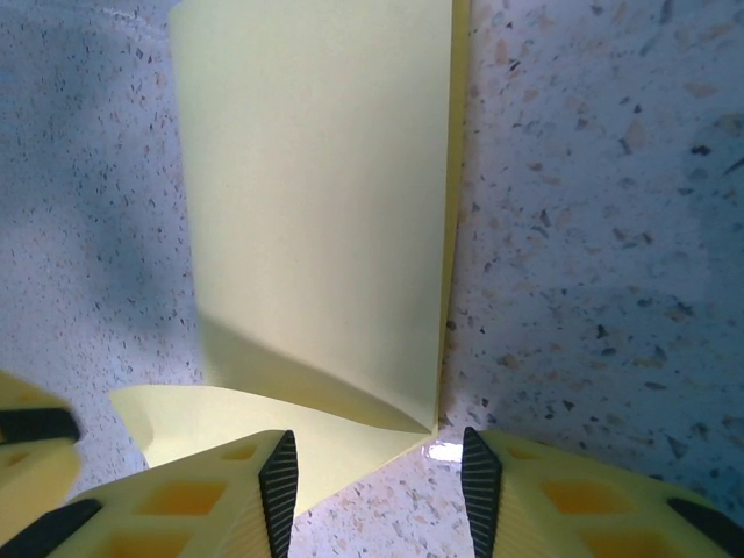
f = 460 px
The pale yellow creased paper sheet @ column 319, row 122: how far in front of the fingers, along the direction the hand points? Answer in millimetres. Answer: 46 millimetres
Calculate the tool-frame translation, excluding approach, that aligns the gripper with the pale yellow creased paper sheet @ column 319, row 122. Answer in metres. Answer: left: 0.015 metres / up: 0.059 metres
